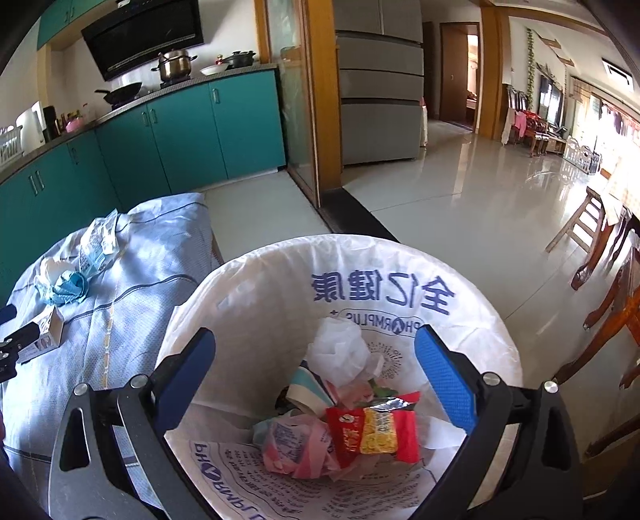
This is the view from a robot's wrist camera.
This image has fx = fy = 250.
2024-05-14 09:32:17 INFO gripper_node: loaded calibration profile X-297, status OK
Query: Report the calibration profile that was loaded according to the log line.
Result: X-297
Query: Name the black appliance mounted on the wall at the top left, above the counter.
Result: A range hood
Query: Work out how far the spot at pixel 472,224 is from the camera's viewpoint.
Result: 1.14 meters.
Query: Pick the farther one: the red snack wrapper at 372,432 or the white-lined trash bin at 400,288.
Result: The white-lined trash bin.
Query: What depth would a depth sensor at the camera report for the fridge at 380,92?
Result: 1.35 meters.
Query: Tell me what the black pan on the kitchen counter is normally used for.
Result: It is used for frying or cooking food on a stove.
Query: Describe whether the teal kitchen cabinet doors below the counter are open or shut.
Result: They are shut.
